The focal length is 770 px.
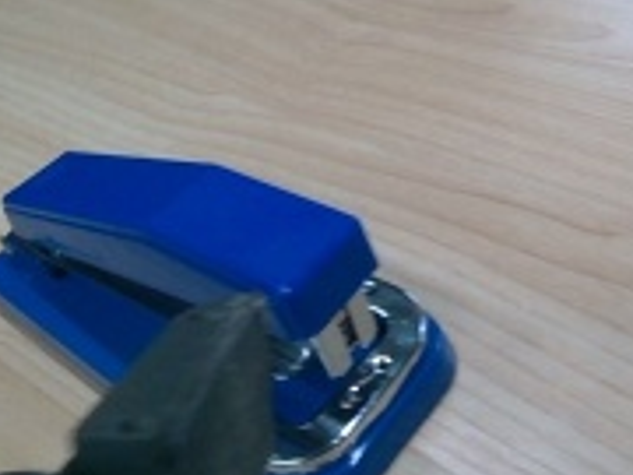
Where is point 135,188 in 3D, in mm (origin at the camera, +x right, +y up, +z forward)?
(-39, 10, 179)

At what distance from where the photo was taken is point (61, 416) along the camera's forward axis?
201 mm

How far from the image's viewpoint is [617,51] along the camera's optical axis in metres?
0.26

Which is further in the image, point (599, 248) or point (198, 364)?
point (599, 248)

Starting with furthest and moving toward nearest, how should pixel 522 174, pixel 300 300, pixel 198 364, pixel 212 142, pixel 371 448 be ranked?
pixel 212 142 > pixel 522 174 > pixel 371 448 > pixel 300 300 > pixel 198 364

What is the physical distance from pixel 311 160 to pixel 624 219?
4.03 inches

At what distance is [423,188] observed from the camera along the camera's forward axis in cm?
23.2

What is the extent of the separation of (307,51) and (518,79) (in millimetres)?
86

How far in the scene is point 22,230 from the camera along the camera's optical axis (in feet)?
0.72

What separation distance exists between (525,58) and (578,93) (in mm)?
29

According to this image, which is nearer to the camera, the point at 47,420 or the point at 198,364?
the point at 198,364

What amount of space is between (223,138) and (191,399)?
0.21 m

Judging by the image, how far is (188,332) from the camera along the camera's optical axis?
9.0 centimetres

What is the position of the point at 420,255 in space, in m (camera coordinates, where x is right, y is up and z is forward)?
(0.029, -0.005, 0.212)

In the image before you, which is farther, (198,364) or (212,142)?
(212,142)

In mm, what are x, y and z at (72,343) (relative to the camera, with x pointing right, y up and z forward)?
(-60, -27, 204)

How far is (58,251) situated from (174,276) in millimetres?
62

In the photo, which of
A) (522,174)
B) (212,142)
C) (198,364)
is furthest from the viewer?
(212,142)

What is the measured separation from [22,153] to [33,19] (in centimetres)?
10.6

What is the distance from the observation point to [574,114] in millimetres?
241

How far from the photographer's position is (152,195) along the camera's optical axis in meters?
0.17

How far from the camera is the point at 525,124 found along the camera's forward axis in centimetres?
24.3

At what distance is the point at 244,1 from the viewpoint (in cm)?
34.6
